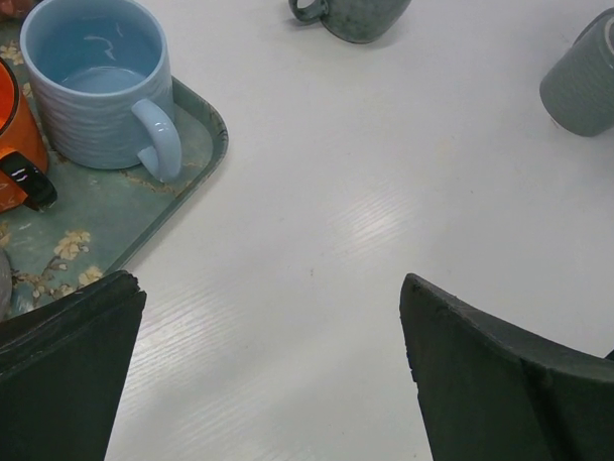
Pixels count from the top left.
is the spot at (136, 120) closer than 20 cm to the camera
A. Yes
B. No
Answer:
B.
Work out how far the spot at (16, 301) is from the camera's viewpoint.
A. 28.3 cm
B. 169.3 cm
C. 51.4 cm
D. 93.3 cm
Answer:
A.
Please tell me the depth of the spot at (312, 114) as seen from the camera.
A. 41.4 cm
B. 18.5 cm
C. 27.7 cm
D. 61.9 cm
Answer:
A.
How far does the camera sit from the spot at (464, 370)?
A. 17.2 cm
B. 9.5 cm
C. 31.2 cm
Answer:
B.
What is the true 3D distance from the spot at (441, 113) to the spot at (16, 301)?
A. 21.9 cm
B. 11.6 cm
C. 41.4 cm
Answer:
C.
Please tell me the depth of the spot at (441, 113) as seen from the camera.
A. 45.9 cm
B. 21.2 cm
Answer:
A.
